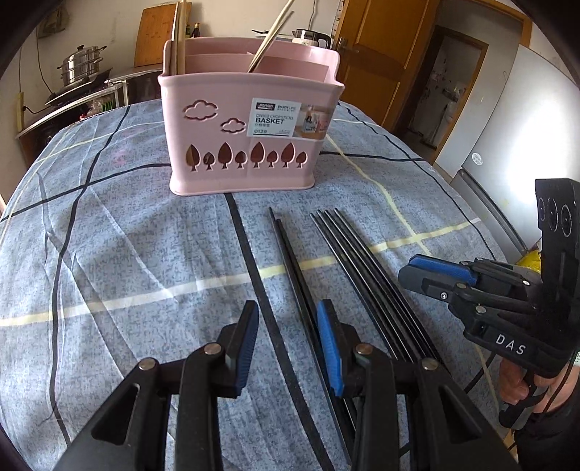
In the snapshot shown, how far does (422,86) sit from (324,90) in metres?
3.42

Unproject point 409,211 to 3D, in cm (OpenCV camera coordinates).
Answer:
(14.1, -4.3, 22.8)

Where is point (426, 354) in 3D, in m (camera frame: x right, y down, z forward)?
(0.104, 0.078, 0.129)

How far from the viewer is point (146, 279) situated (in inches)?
4.98

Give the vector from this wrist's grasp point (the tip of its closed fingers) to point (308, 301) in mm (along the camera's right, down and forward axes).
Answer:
(14, -1, 10)

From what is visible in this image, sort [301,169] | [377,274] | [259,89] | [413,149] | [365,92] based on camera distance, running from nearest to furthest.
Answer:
[259,89]
[377,274]
[301,169]
[365,92]
[413,149]

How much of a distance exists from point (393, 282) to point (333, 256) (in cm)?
5.3

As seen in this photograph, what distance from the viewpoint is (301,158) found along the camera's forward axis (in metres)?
0.19

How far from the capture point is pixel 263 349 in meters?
0.12

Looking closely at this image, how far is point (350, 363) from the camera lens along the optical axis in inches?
2.82

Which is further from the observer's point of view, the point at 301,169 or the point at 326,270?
the point at 301,169

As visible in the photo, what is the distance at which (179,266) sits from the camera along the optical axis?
0.14 m

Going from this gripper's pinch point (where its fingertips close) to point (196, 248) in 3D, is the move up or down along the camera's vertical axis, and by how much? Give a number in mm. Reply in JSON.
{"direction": "up", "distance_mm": 35}

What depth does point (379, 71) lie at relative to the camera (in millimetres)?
1071

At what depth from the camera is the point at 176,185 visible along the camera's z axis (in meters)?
0.18

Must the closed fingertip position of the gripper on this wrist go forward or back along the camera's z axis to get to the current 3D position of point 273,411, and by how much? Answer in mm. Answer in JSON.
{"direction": "back", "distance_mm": 33}

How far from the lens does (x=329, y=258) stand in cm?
16.8

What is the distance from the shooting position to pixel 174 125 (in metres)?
0.13

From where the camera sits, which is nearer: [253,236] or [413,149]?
[253,236]

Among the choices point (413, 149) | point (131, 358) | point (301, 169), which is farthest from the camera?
point (413, 149)

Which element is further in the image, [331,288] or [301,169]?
[301,169]

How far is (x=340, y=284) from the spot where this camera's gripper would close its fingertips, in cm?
4.7

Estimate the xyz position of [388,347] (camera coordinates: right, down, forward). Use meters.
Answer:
(0.070, 0.067, 0.131)

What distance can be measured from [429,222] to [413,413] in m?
0.23

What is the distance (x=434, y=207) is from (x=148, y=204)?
0.33 m

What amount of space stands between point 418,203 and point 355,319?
0.19m

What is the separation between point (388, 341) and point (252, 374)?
0.302 ft
